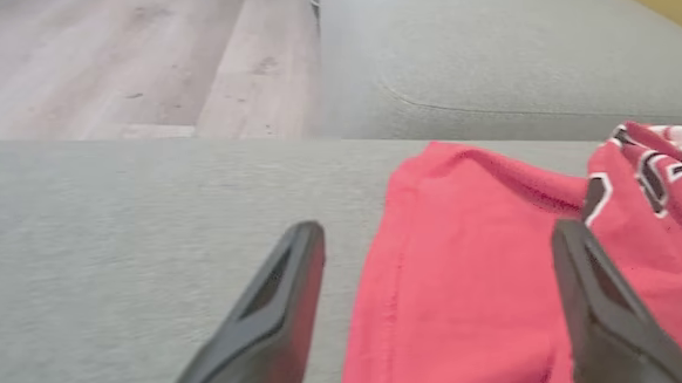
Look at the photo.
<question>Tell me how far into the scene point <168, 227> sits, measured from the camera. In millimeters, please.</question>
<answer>Looks like 283 millimeters.</answer>
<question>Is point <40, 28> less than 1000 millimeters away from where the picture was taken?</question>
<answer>No.</answer>
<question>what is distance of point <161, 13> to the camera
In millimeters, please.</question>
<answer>1904 millimeters, roughly.</answer>
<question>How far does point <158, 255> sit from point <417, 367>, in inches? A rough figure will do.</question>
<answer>That's roughly 5 inches.</answer>
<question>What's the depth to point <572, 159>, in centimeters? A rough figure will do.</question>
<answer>Roughly 37 centimeters from the viewpoint.</answer>
